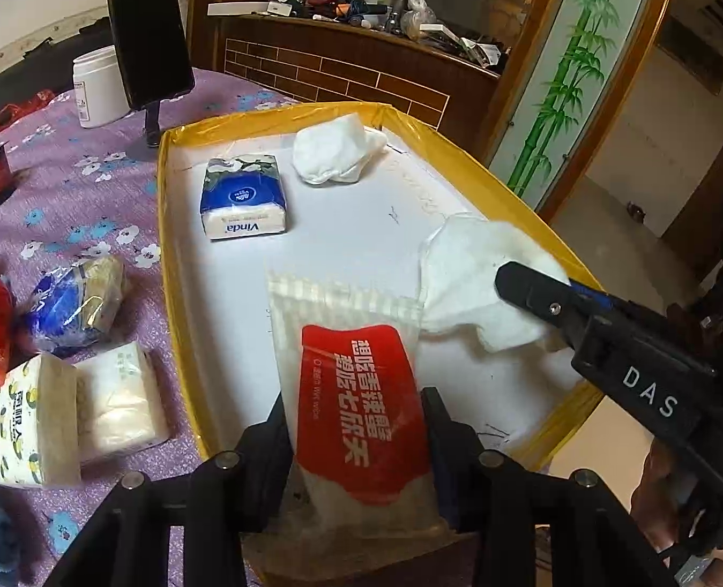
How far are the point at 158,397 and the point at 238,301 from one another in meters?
0.071

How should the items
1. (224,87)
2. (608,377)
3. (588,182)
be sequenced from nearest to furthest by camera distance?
1. (608,377)
2. (224,87)
3. (588,182)

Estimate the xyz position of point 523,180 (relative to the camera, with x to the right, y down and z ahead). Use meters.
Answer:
(0.507, -0.360, 0.902)

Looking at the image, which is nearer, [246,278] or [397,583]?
[397,583]

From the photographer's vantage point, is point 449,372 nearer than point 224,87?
Yes

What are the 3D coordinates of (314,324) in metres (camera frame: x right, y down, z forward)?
(-0.017, 0.011, 0.115)

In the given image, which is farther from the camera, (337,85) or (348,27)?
(337,85)

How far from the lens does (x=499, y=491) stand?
61mm

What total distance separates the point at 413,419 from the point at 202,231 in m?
0.182

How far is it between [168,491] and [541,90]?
1058 millimetres

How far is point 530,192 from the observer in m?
0.911

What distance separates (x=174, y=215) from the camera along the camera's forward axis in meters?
0.199

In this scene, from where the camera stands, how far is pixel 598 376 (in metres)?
0.071

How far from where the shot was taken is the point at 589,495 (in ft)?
0.176

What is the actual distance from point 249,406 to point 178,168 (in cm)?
20.7

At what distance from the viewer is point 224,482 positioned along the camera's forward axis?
2.54 inches

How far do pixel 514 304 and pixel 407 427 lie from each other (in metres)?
0.078

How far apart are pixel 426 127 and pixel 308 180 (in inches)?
5.14

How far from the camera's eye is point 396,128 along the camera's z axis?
308 mm

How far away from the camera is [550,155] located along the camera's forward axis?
31.62 inches

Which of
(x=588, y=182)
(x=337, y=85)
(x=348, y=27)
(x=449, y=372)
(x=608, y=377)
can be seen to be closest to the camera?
(x=608, y=377)

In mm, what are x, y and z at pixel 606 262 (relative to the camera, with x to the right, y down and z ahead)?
(1683, -239, 1800)

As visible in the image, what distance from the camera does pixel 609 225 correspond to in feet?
7.391
